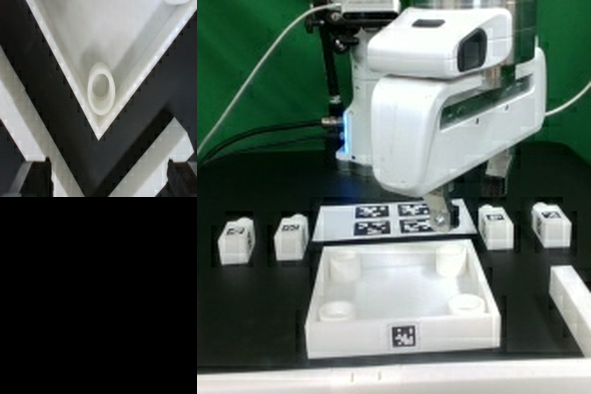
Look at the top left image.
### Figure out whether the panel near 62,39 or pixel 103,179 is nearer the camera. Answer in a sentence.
That would be the panel near 62,39.

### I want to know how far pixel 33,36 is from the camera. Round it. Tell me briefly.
Roughly 0.18 metres.

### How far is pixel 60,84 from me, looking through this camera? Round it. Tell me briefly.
0.19 metres or so.

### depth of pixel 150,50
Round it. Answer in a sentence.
The depth is 0.17 metres.

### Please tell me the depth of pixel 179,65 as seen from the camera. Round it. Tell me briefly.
0.19 metres, roughly.

